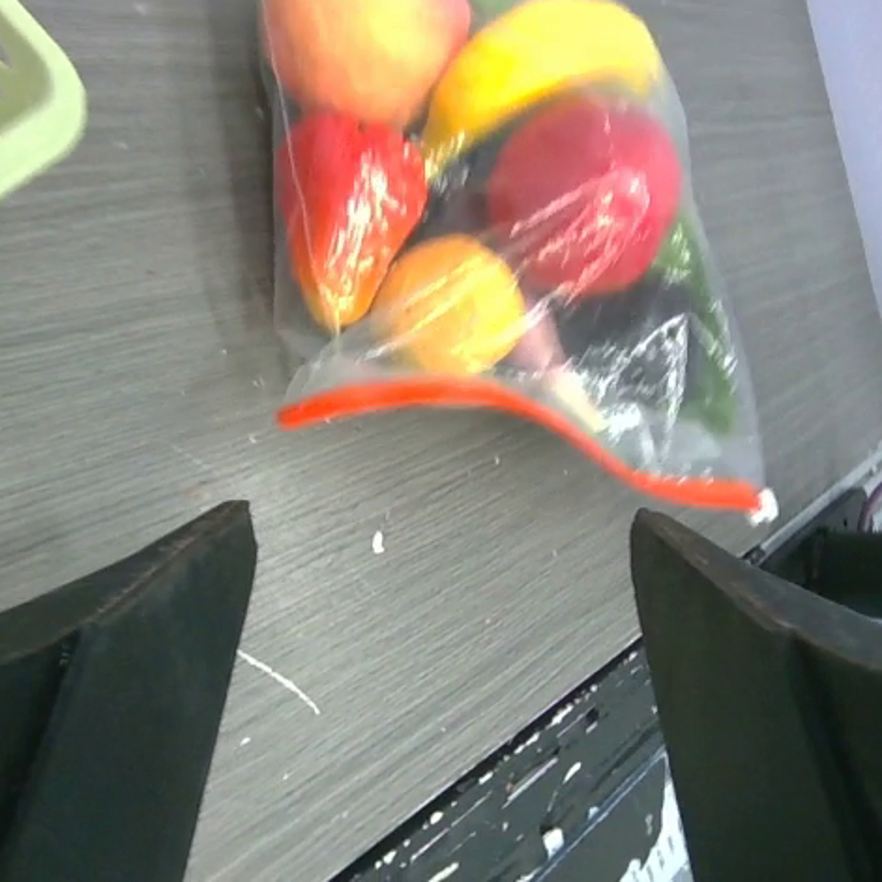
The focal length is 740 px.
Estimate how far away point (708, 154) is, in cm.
52.1
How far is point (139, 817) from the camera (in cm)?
9.4
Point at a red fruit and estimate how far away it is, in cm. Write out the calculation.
Position in the image: (349, 175)
Endpoints: (296, 276), (383, 123)
Span in pixels = sqrt((383 - 296)^2 + (276 - 123)^2) = 176 px
Actual span ≈ 6.4 cm
Depth = focal length * actual span / span in pixels = 740 * 6.4 / 176 = 26.9 cm
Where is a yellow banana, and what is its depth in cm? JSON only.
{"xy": [560, 40], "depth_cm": 27.9}
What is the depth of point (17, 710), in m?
0.068
